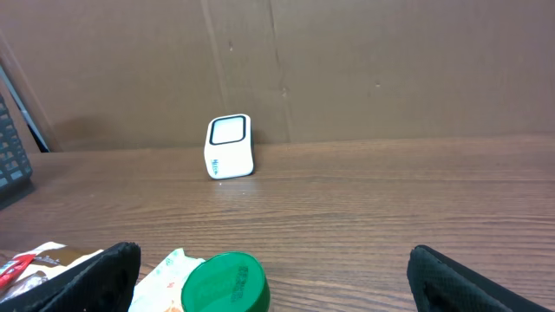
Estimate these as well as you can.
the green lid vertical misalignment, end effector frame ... Down by 10.8 cm
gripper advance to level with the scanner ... 41.1 cm
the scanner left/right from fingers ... Left by 8.5 cm
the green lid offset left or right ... Left by 3.9 cm
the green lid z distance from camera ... 21.5 cm
